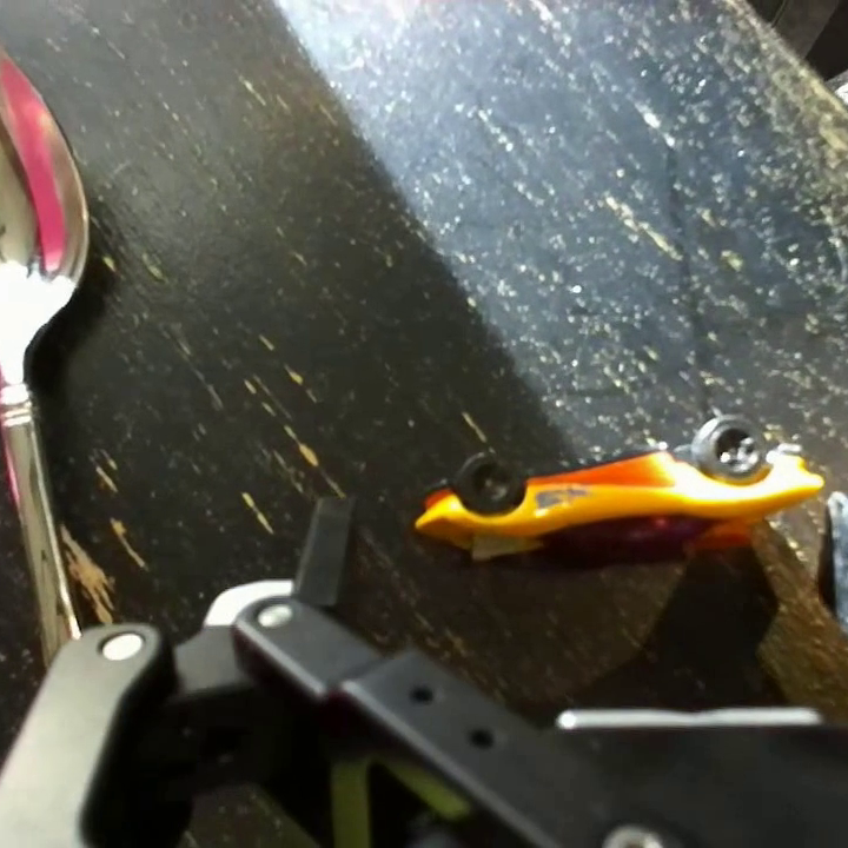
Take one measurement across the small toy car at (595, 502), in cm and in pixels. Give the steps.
Actual span: about 7.2 cm
Opposite edges: (418, 531), (807, 468)
Apparent span = sqrt((807 - 418)^2 + (531 - 468)^2) = 394 px
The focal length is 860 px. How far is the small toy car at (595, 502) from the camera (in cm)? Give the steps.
Depth = focal length * actual span / apparent span = 860 * 7.2 / 394 = 15.7 cm
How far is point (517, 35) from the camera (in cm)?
21.2
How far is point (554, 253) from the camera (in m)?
0.197
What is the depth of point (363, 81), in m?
0.208
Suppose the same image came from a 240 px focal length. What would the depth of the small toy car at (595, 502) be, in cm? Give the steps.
Depth = focal length * actual span / apparent span = 240 * 7.2 / 394 = 4.4 cm
